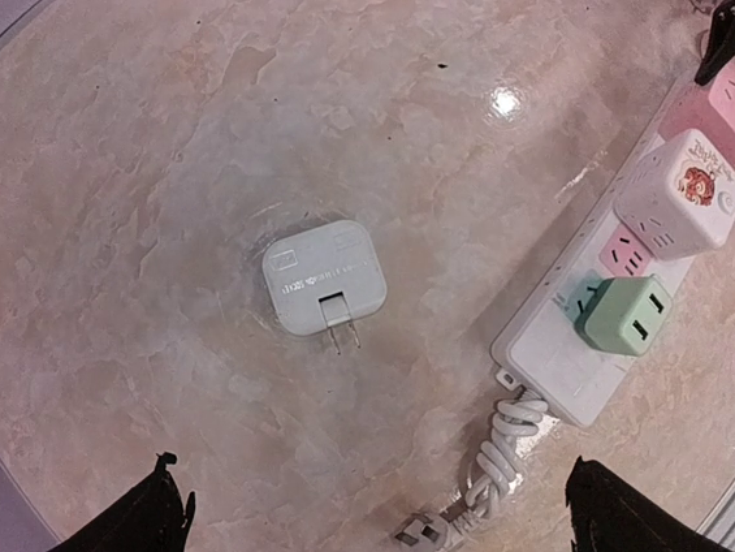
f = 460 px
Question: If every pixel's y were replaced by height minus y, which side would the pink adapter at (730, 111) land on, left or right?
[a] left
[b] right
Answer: [b]

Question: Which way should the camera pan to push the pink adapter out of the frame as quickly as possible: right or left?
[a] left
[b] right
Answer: [a]

